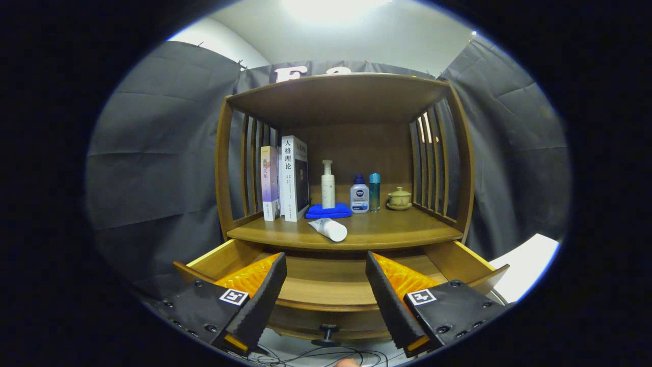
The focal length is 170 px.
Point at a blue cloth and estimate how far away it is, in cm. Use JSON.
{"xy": [340, 212], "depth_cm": 47.1}
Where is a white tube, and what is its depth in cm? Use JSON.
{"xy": [324, 225], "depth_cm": 32.3}
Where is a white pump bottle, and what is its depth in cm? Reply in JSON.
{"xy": [327, 177], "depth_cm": 52.2}
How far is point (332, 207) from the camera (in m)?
0.525
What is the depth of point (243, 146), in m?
0.406
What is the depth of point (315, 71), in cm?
126.5
